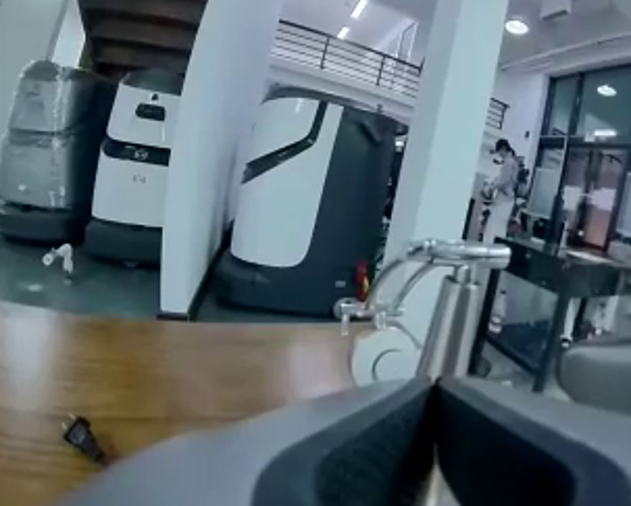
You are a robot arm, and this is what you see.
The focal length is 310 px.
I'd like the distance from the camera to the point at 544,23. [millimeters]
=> ~3658 millimeters
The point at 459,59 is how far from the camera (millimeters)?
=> ~865 millimeters
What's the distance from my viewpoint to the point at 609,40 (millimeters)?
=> ~2983 millimeters
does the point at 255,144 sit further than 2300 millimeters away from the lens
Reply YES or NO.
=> NO
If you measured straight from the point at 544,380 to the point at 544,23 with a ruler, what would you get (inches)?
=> ~241.1 inches
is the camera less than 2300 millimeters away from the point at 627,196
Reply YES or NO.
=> NO
